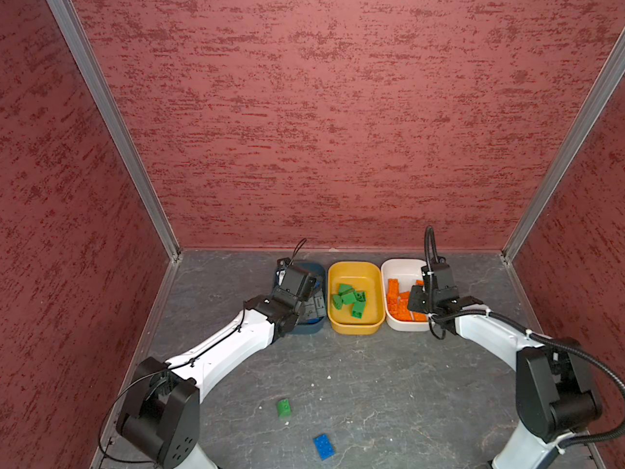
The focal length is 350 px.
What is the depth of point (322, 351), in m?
0.999
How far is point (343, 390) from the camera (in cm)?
92.1
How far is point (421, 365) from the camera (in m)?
0.971
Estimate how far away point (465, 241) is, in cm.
124.0
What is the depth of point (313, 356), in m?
0.989
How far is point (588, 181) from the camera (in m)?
0.905
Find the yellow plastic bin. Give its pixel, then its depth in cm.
(365, 277), 113.7 cm
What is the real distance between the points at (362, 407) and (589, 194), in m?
0.799
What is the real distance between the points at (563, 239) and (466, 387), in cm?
51.1
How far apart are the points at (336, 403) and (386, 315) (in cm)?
28.1
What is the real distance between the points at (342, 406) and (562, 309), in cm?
68.4
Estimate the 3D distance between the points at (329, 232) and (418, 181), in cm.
33.3
